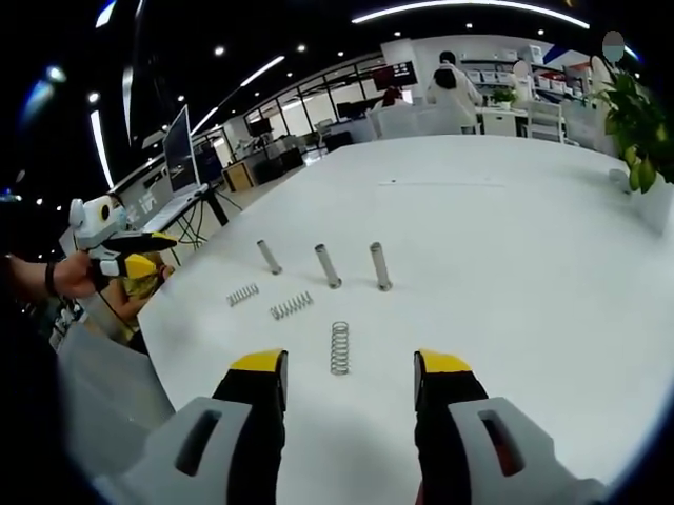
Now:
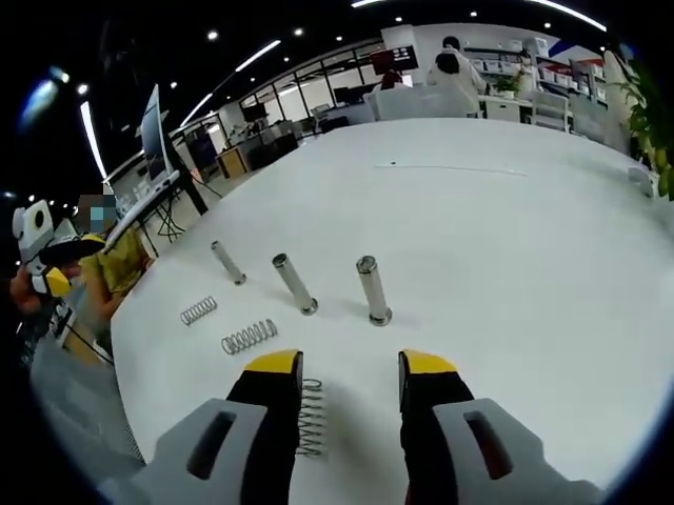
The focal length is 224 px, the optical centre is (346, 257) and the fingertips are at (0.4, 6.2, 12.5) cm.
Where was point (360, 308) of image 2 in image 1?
[372, 283]
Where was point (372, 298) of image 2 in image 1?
[379, 270]
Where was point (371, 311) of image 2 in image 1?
[378, 282]
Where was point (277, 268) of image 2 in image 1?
[317, 253]
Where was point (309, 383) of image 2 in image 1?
[337, 325]
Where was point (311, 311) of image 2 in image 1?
[336, 286]
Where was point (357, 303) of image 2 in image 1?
[371, 280]
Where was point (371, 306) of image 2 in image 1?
[378, 278]
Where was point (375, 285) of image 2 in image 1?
[381, 261]
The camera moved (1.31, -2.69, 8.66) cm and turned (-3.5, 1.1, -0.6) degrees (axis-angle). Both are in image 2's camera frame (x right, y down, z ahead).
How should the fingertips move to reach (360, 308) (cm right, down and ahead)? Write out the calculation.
In image 1: (372, 283)
Lens distortion: small
Corrected for the turn = (372, 283) rotated by (3.5, -1.1, 0.6) degrees = (367, 269)
Shift in y = 269 - 308 = -39 px
Pixels from centre = 269 - 257 = 12 px
Depth = (focal length × move down - pixels from centre × move ahead) / shift = (224 × (-2.69) - 12 × 8.66) / (-39) = (-602.56 - 103.92) / (-39) = -706.48 / (-39) = 18.1 cm
Right of the camera ≈ 1.1 cm
Down from the camera ≈ 4.3 cm
Offset = (right, down, depth) - fingertips = (1.1, 4.3, 18.1) - (0.4, 6.2, 12.5) = (0.7, -1.9, 5.6) cm
Between the fingers? no
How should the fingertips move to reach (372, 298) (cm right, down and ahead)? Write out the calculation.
In image 1: (379, 270)
Lens distortion: small
Corrected for the turn = (379, 270) rotated by (3.5, -1.1, 0.6) degrees = (374, 257)
Shift in y = 257 - 298 = -41 px
Pixels from centre = 257 - 257 = 0 px
Depth = (focal length × move down - pixels from centre × move ahead) / shift = (224 × (-2.69) - 0 × 8.66) / (-41) = (-602.56 - 0) / (-41) = -602.56 / (-41) = 14.7 cm
Right of the camera = (x - centre x) × depth / focal length = (372 - 346) × 14.7 / 224 = 1.7 cm
Down from the camera = (y - centre y) × depth / focal length = (298 - 257) × 14.7 / 224 = 2.7 cm
Offset = (right, down, depth) - fingertips = (1.7, 2.7, 14.7) - (0.4, 6.2, 12.5) = (1.3, -3.5, 2.2) cm
Between the fingers? no
